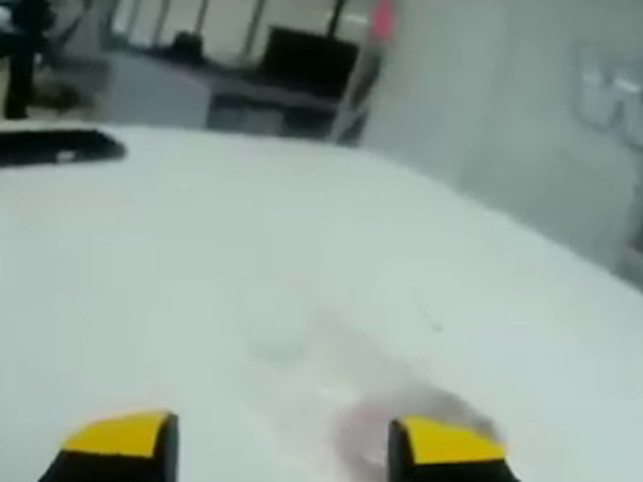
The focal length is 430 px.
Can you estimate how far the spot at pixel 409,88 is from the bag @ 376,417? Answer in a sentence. It comes to 268.2 cm.
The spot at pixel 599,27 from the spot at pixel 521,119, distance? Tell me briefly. approx 79.5 cm
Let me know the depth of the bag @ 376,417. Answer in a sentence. The camera is 21.0 cm from the bag @ 376,417.
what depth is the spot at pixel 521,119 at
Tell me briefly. Depth: 228.1 cm.
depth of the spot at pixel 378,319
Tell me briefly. Roughly 30.6 cm.
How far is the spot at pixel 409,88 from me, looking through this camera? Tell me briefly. Close to 261.6 cm.
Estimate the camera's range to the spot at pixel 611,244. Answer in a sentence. The spot at pixel 611,244 sits about 198.9 cm away.
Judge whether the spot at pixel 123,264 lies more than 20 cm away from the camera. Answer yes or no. Yes
